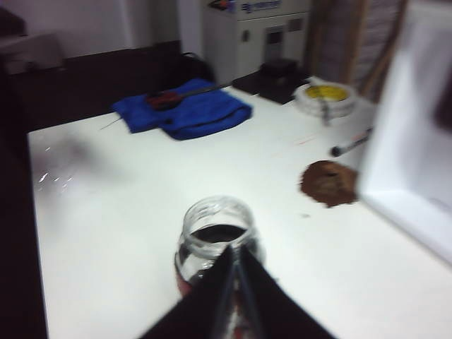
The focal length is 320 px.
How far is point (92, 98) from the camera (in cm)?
245.9
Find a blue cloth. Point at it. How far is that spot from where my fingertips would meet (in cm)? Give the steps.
Where the fingertips would meet: pixel (199, 293), depth ≈ 9.6 cm
Blue cloth: pixel (203, 114), depth ≈ 56.0 cm
Ahead = object depth - fingertip depth = 56.0 - 9.6 = 46.4 cm
Right of the fingertips ≈ -3.8 cm
Down from the fingertips ≈ -13.2 cm
Straight-line distance = √(ahead² + right² + down²) = √(46.4² + (-3.8)² + (-13.2)²) = 48.4 cm
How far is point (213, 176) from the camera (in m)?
0.459
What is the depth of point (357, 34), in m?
1.838
